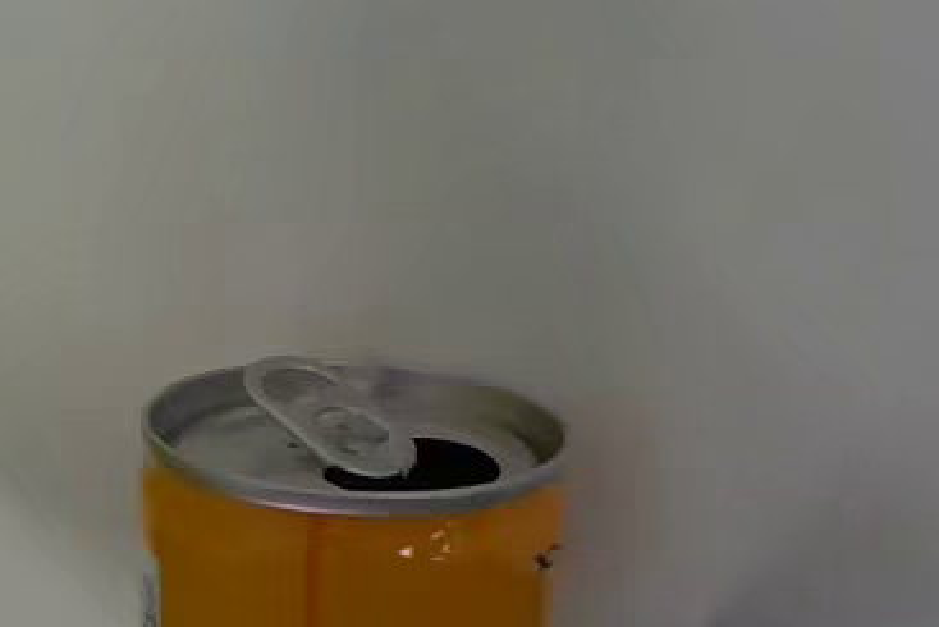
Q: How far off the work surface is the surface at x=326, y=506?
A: around 51 mm
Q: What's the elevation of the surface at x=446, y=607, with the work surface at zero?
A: around 44 mm
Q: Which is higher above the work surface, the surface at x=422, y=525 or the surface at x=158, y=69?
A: the surface at x=422, y=525
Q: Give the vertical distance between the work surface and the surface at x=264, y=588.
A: around 53 mm
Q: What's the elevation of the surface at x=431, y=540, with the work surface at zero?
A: around 46 mm
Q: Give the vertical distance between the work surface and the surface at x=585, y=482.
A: around 0 mm
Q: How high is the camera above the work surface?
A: around 135 mm
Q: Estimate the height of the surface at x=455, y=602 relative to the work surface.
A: around 44 mm
